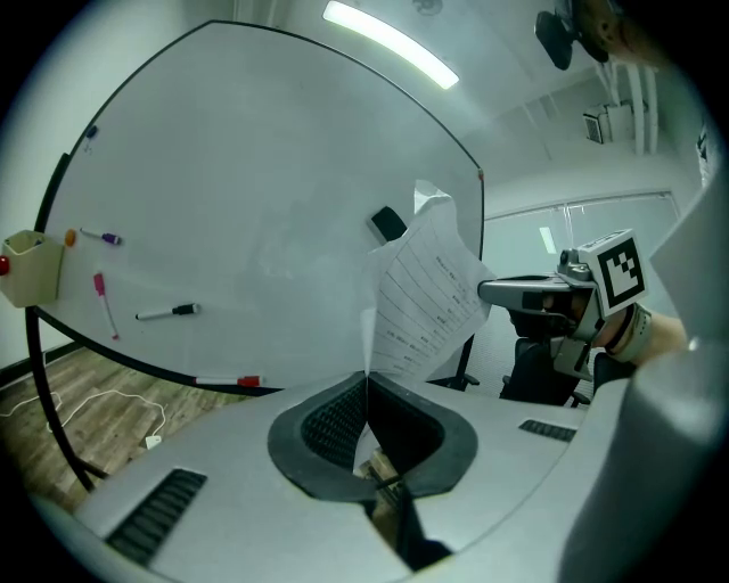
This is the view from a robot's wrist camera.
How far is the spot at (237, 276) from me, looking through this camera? 23.6 centimetres
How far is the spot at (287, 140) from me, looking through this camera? 25.1 centimetres
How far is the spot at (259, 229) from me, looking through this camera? 24.8 centimetres
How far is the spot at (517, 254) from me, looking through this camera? 151.9 centimetres
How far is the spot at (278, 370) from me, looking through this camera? 27.7 centimetres
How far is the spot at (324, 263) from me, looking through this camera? 30.5 centimetres
